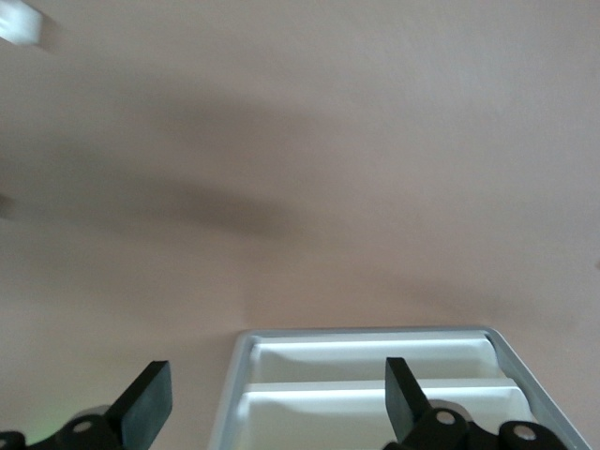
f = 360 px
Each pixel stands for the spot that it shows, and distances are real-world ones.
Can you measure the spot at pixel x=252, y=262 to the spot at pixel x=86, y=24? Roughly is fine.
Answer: 25 cm
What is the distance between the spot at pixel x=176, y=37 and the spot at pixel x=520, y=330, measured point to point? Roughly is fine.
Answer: 46 cm
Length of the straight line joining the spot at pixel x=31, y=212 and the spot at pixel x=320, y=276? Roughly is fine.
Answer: 30 cm
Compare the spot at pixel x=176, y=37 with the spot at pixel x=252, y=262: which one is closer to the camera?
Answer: the spot at pixel x=176, y=37
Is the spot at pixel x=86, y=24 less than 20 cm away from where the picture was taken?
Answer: no
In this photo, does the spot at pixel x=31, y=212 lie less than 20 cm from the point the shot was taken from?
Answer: no
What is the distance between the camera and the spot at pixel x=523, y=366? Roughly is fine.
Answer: 35 cm
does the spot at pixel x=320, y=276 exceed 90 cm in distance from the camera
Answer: no
